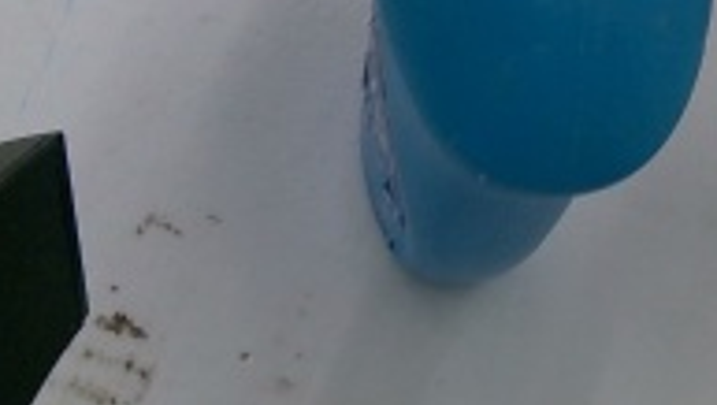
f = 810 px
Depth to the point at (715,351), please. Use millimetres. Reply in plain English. The range from the camera to the point at (715,351) is 251 millimetres.
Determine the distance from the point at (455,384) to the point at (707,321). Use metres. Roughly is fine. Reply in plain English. Between the point at (455,384) and the point at (707,321), the distance is 0.08 metres.
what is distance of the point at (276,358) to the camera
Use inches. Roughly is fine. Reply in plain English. The point at (276,358) sits 10 inches from the camera.
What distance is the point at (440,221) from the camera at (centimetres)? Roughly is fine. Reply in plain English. The point at (440,221) sits 18 centimetres from the camera.
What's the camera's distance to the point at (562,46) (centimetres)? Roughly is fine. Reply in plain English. The range from the camera to the point at (562,46) is 10 centimetres.
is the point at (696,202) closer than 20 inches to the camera yep
